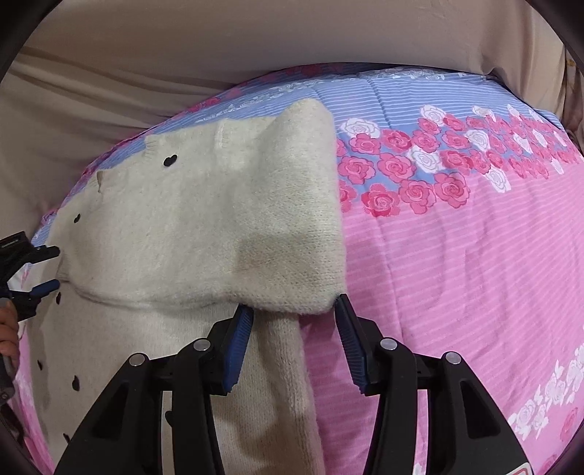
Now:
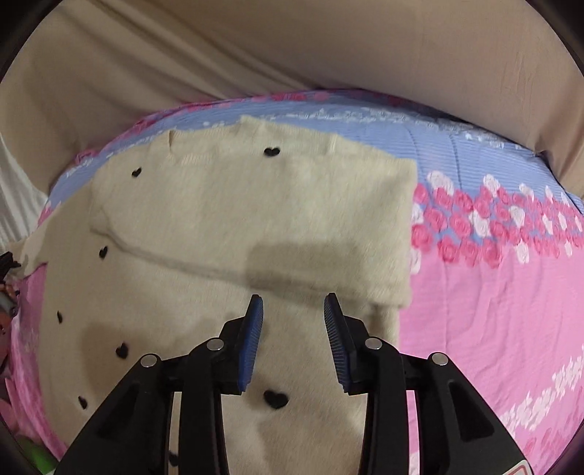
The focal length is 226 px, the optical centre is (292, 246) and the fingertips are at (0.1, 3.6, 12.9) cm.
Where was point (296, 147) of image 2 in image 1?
[191, 147]
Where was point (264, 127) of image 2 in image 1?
[164, 139]
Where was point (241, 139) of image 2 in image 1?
[146, 158]
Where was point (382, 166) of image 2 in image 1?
[266, 130]
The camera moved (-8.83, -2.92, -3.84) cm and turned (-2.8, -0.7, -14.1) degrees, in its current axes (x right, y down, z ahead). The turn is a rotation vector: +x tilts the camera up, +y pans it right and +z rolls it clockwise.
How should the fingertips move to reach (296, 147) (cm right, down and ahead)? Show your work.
Match in image 1: (191, 147)
Lens distortion: too large to triangulate
Depth ≈ 26.0 cm
Right of the camera ≈ 0.5 cm
Down from the camera ≈ -12.2 cm
Offset = (right, down, depth) − fingertips = (0.5, -12.2, 26.0) − (0.1, 3.6, 12.9) = (0.4, -15.8, 13.1) cm
Between the fingers? no
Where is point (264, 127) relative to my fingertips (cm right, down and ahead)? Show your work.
Match in image 1: (164, 139)
Lens distortion: too large to triangulate
Depth ≈ 27.4 cm
Right of the camera ≈ -3.8 cm
Down from the camera ≈ -16.1 cm
Offset = (right, down, depth) − fingertips = (-3.8, -16.1, 27.4) − (0.1, 3.6, 12.9) = (-3.9, -19.7, 14.5) cm
Between the fingers? no
